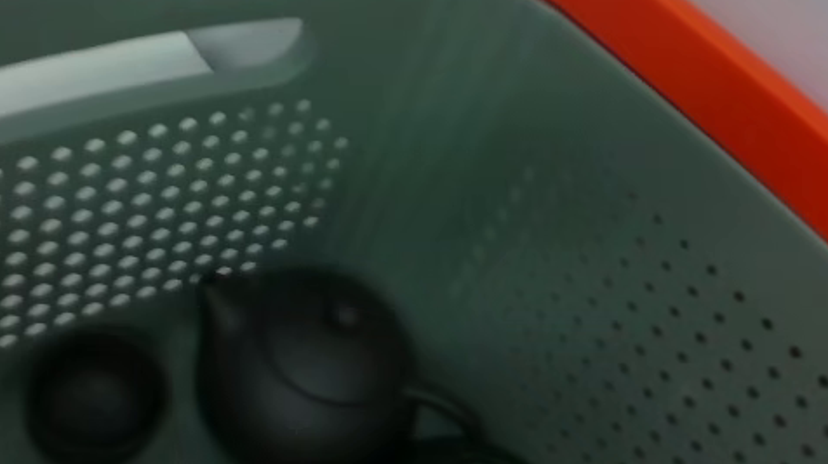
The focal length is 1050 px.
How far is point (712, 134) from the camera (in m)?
0.29
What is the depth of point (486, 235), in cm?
36.7
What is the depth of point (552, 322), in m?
0.35
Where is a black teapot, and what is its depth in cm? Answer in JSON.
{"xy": [308, 390], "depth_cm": 34.0}
